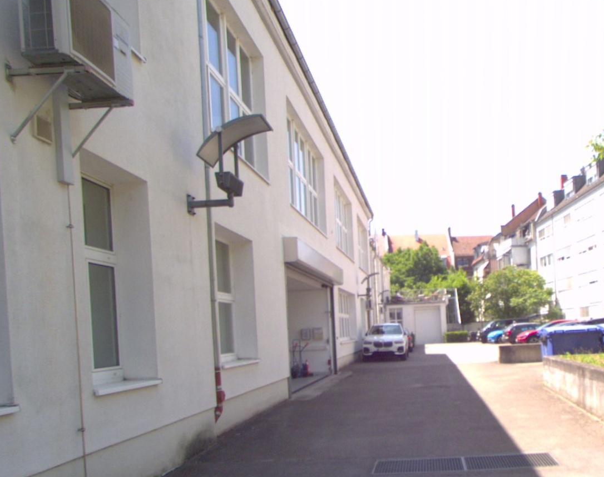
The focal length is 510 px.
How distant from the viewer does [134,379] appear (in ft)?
19.9

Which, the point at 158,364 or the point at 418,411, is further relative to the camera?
the point at 418,411

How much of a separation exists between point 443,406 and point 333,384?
20.8ft

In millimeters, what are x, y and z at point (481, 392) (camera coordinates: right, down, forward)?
(4158, 3475, 10788)

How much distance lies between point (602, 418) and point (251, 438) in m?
5.51

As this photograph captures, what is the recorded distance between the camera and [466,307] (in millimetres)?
54813

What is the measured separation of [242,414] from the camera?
29.3 feet

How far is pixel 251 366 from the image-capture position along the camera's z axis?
9789mm

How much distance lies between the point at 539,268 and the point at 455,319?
1319 cm

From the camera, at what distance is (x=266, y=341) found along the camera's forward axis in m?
10.5

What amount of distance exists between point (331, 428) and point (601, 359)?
518cm

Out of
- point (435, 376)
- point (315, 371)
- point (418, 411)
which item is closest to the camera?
point (418, 411)

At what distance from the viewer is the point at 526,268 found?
50.5 meters

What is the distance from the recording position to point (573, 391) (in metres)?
7.80

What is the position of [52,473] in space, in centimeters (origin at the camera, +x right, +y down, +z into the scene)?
(-199, 194, 443)

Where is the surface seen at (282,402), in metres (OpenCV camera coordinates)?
(-0.39, 3.62, 11.20)

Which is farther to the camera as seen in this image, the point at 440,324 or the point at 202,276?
the point at 440,324

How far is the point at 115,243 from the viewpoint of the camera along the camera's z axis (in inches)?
249

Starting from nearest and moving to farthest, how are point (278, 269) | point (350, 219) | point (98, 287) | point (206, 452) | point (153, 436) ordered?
point (153, 436) < point (98, 287) < point (206, 452) < point (278, 269) < point (350, 219)

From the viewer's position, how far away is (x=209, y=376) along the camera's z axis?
7.47 meters

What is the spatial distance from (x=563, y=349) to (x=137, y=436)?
8780 millimetres

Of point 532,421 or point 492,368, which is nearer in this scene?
point 532,421

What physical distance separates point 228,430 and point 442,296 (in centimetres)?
4800
